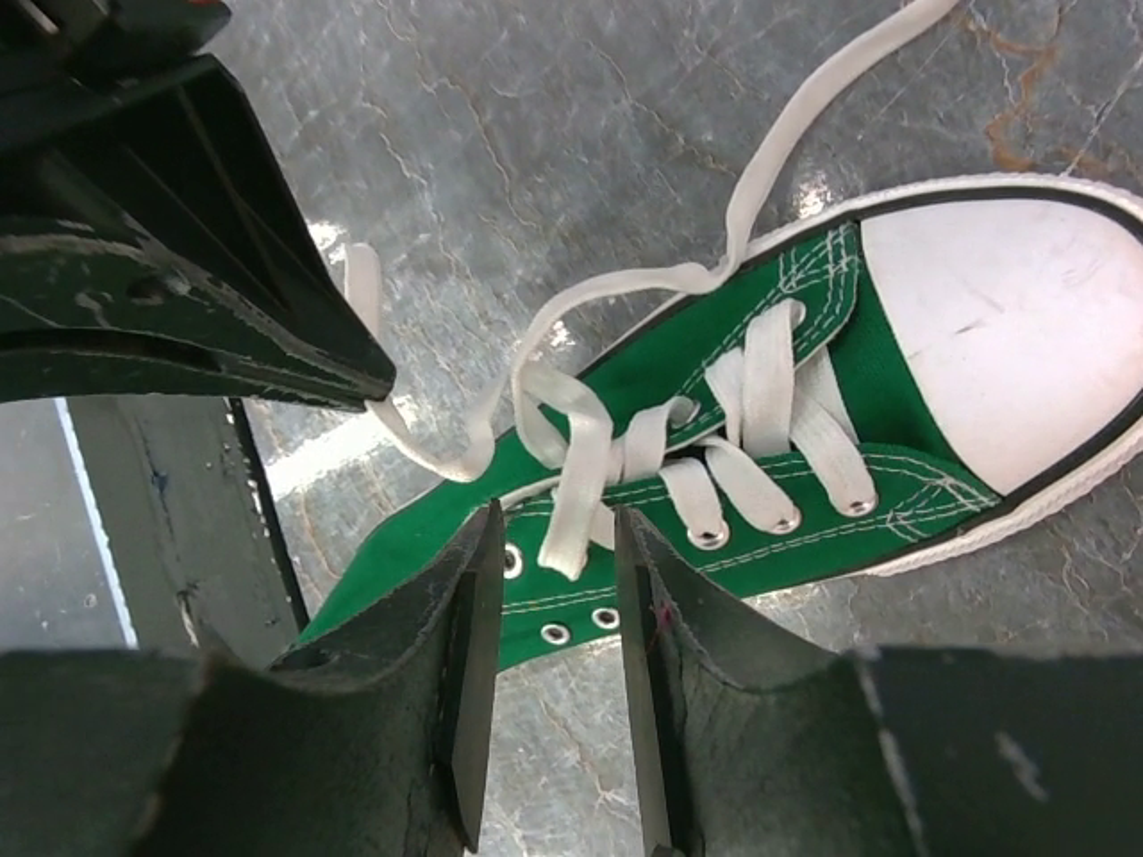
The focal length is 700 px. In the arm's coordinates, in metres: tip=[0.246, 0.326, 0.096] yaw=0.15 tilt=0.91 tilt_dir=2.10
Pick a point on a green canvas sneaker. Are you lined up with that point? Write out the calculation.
Green canvas sneaker: pixel (899, 375)
Spot straight below the gripper: (583, 518)
Gap right in the picture: about 0.066 m
Gap up in the picture: about 0.033 m
Picture right, in the arm's axes = (cos(yaw), sin(yaw)) = (cos(0.15), sin(0.15)) = (0.989, 0.149)
Picture up, in the arm's axes = (-sin(yaw), cos(yaw)) = (-0.149, 0.989)
Move = gap right * picture right + gap up * picture up = 0.066 * (0.989, 0.149) + 0.033 * (-0.149, 0.989) = (0.060, 0.042) m
Target = tip + move = (0.246, 0.326) + (0.060, 0.042) = (0.306, 0.368) m
Distance to move = sqrt(0.060^2 + 0.042^2) = 0.073 m
Lined up (within 0.02 m)? 0.073 >= 0.02, so no
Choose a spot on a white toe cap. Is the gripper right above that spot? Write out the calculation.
White toe cap: pixel (1009, 295)
Spot straight below the gripper: (583, 518)
Gap right in the picture: about 0.086 m
Gap up in the picture: about 0.049 m
Picture right, in the arm's axes = (cos(yaw), sin(yaw)) = (cos(0.15), sin(0.15)) = (0.989, 0.149)
Picture up, in the arm's axes = (-sin(yaw), cos(yaw)) = (-0.149, 0.989)
Move = gap right * picture right + gap up * picture up = 0.086 * (0.989, 0.149) + 0.049 * (-0.149, 0.989) = (0.078, 0.061) m
Target = tip + move = (0.246, 0.326) + (0.078, 0.061) = (0.324, 0.387) m
Distance to move = sqrt(0.078^2 + 0.061^2) = 0.099 m
Lined up (within 0.02 m)? 0.099 >= 0.02, so no
